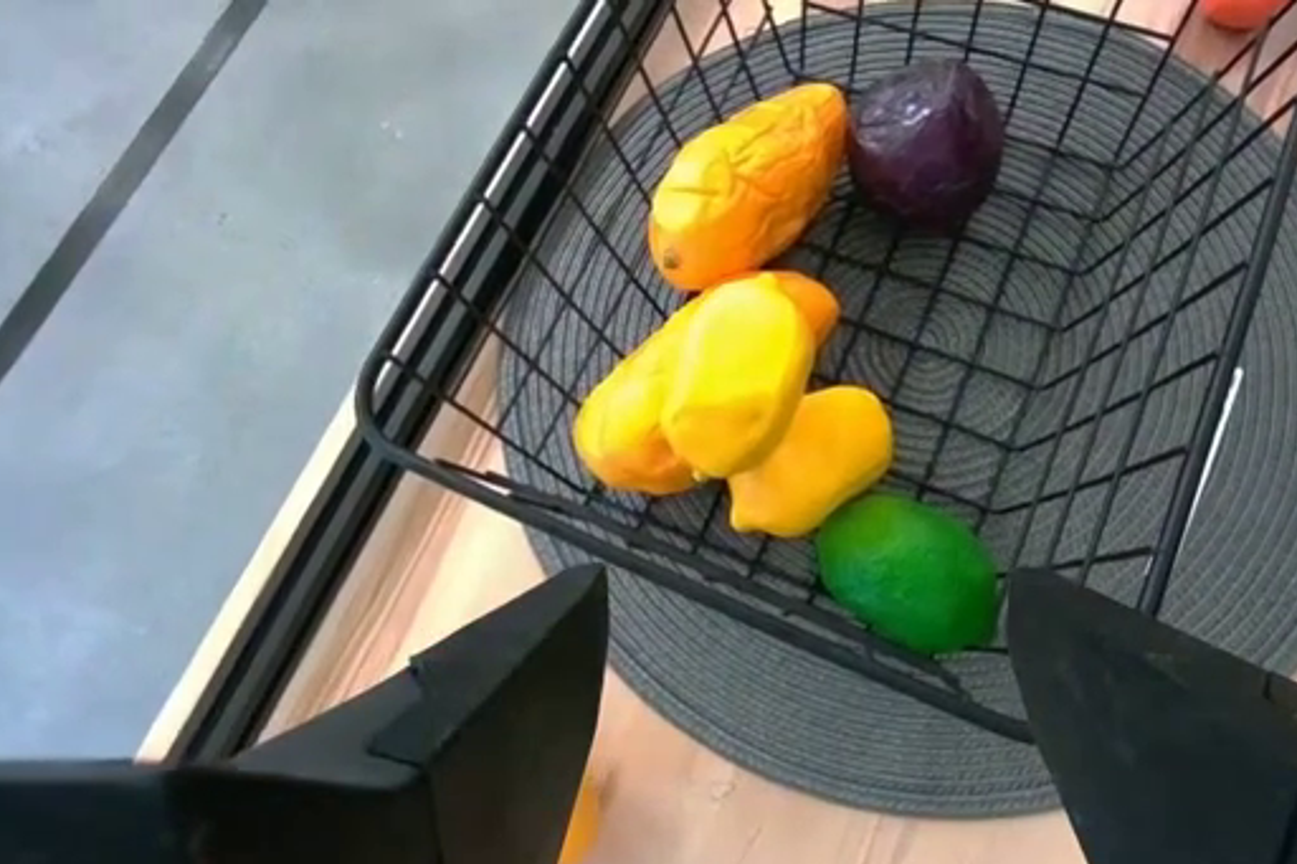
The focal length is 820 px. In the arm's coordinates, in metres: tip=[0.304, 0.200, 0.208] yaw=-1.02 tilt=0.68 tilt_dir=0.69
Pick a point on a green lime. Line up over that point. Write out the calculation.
Green lime: at (910, 571)
Where the gripper would land: (840, 670)
Gap right in the picture ≈ 0.024 m
Gap up in the picture ≈ 0.037 m
Picture right, in the arm's axes = (cos(yaw), sin(yaw)) = (cos(-1.02), sin(-1.02)) = (0.523, -0.852)
Picture up, in the arm's axes = (-sin(yaw), cos(yaw)) = (0.852, 0.523)
Move = gap right × picture right + gap up × picture up = 0.024 × (0.523, -0.852) + 0.037 × (0.852, 0.523) = (0.044, -0.001) m
New position = tip + move = (0.304, 0.200) + (0.044, -0.001) = (0.348, 0.199) m
Distance to move = √(0.044² + (-0.001)²) = 0.044 m
Lined up before the move (within 0.02 m)? 0.044 ≥ 0.02, so no
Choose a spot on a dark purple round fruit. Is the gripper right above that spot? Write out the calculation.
Dark purple round fruit: at (923, 140)
Where the gripper would land: (840, 670)
Gap right in the picture ≈ 0.040 m
Gap up in the picture ≈ 0.206 m
Picture right, in the arm's axes = (cos(yaw), sin(yaw)) = (cos(-1.02), sin(-1.02)) = (0.523, -0.852)
Picture up, in the arm's axes = (-sin(yaw), cos(yaw)) = (0.852, 0.523)
Move = gap right × picture right + gap up × picture up = 0.040 × (0.523, -0.852) + 0.206 × (0.852, 0.523) = (0.196, 0.074) m
New position = tip + move = (0.304, 0.200) + (0.196, 0.074) = (0.500, 0.274) m
Distance to move = √(0.196² + 0.074²) = 0.210 m
Lined up (within 0.02 m)? 0.210 ≥ 0.02, so no
